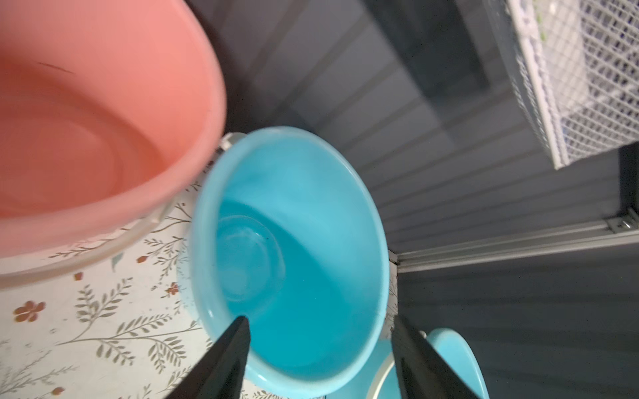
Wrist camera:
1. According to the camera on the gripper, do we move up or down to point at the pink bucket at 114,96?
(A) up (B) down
A
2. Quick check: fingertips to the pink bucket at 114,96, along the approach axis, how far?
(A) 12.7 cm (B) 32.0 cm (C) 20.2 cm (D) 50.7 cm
C
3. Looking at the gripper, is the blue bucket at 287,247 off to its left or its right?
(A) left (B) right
A
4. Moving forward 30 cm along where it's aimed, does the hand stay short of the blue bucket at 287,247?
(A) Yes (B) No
B
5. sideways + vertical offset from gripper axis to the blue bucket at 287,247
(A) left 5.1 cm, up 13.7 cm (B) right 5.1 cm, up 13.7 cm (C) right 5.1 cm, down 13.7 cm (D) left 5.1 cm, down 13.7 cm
D
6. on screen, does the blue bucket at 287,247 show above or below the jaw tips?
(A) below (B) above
B
